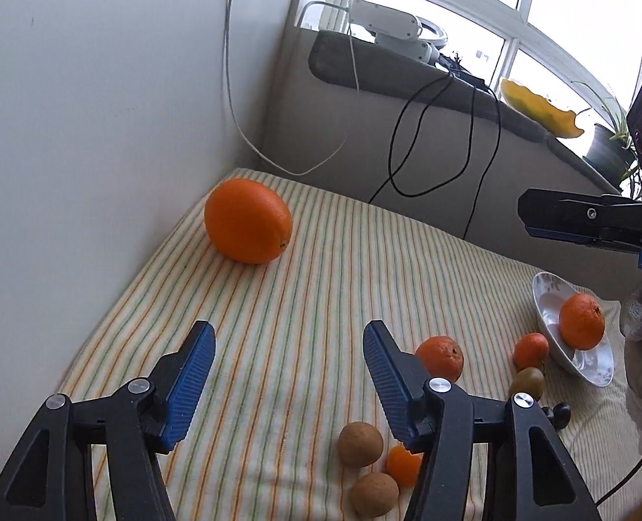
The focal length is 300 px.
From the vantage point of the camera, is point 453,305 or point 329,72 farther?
point 329,72

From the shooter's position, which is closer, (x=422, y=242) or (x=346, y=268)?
(x=346, y=268)

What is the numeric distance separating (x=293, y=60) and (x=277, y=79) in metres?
0.041

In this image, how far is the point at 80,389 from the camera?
0.121 metres

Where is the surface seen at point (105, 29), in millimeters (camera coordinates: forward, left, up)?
(79, 95, 106)

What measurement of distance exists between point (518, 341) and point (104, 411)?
1.023 ft

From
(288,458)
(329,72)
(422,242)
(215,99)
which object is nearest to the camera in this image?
(288,458)

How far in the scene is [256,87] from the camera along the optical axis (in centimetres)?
34.3

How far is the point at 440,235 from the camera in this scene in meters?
0.363

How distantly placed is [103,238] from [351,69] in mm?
402

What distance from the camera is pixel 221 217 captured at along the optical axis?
0.213 meters

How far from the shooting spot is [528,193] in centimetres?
11.7

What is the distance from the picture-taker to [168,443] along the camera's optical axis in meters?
0.057

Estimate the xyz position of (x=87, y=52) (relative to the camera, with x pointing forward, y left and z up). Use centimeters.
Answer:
(7.7, 9.9, 9.1)

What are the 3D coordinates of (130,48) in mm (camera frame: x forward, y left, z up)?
(104, 96, 111)

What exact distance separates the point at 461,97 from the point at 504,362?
37.6 cm

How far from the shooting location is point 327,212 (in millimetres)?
327

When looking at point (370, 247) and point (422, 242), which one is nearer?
point (370, 247)

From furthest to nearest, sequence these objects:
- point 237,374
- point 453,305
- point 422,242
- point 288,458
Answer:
point 422,242 → point 453,305 → point 237,374 → point 288,458

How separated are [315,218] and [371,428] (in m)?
0.217

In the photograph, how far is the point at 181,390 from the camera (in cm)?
7.4

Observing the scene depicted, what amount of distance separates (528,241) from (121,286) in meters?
0.673

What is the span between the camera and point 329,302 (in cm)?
23.5
